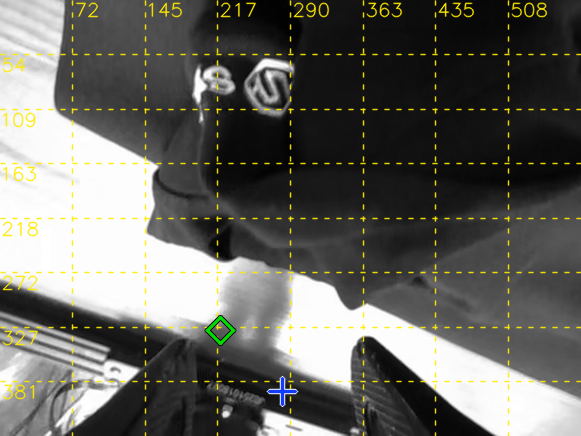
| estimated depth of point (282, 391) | 31.4 centimetres |
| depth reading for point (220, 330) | 28.9 centimetres |
